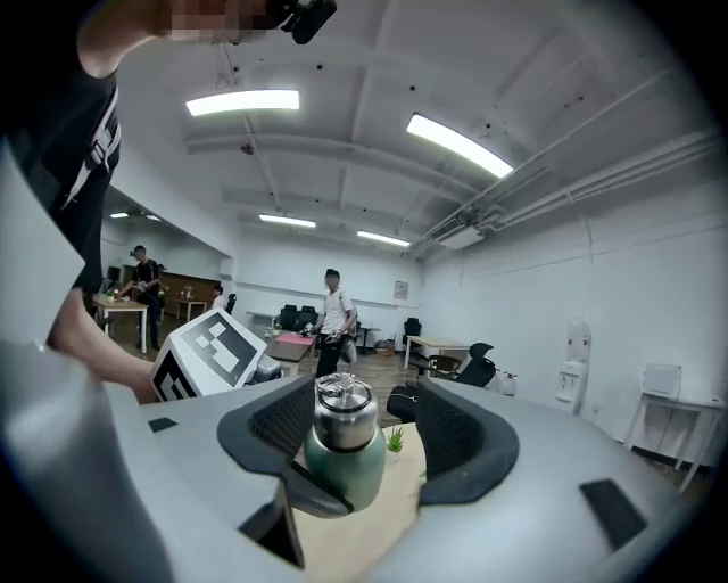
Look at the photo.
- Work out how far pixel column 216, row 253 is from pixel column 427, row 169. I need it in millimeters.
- It comes to 5308 millimeters.
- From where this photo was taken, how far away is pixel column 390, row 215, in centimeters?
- Close to 367.8 centimeters.
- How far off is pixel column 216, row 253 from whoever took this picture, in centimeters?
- Close to 378.4 centimeters.
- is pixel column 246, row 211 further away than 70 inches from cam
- yes
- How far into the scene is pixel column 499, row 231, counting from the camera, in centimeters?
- About 258.4 centimeters from the camera.
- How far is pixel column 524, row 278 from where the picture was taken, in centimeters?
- 207.1 centimeters from the camera.
